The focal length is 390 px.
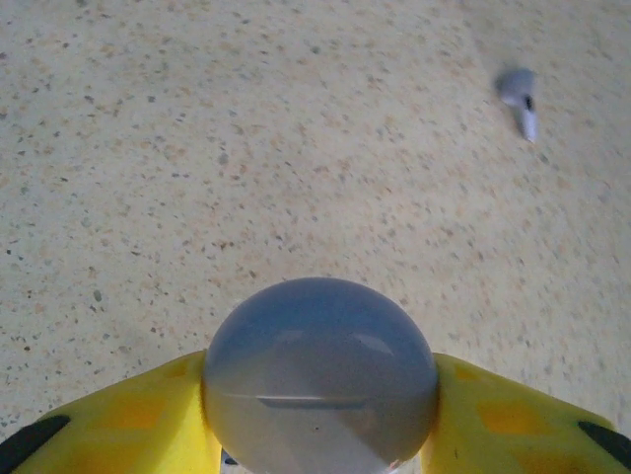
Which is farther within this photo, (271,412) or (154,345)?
(154,345)

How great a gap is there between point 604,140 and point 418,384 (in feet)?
0.62

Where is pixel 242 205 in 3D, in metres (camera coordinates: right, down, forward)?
(-0.034, -0.014, 0.176)

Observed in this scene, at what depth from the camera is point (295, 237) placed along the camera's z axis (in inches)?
7.12

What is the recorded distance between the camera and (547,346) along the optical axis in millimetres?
205

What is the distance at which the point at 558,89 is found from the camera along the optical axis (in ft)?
0.60

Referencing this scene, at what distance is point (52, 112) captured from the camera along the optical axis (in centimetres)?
16.1

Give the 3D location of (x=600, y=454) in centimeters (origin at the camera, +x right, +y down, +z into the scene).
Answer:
(4.0, 3.0, 5.3)

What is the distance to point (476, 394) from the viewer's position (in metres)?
0.07

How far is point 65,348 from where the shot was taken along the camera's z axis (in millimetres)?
178

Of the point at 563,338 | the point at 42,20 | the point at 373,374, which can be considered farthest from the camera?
the point at 563,338

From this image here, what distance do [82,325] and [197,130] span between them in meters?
0.10

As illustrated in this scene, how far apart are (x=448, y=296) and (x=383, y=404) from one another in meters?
0.14

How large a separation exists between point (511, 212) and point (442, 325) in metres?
0.07

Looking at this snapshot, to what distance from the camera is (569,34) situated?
0.586ft

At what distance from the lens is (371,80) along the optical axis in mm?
173

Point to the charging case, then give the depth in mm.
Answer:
(320, 369), 68 mm

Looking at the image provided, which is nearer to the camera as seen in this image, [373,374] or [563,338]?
[373,374]
